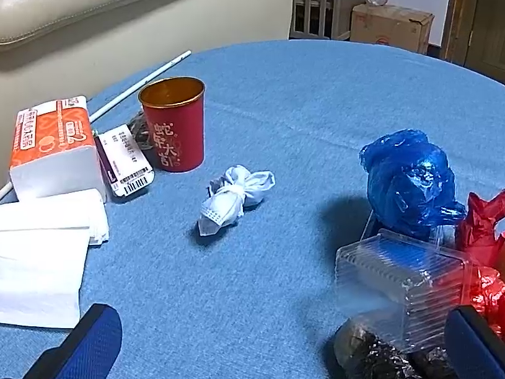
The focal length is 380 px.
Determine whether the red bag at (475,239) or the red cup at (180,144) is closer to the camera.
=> Closer: the red bag
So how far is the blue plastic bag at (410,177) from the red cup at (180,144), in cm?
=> It's about 23.3 cm.
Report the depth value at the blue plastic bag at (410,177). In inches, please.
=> Roughly 9.3 in.
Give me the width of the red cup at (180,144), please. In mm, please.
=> I'd say 56 mm.
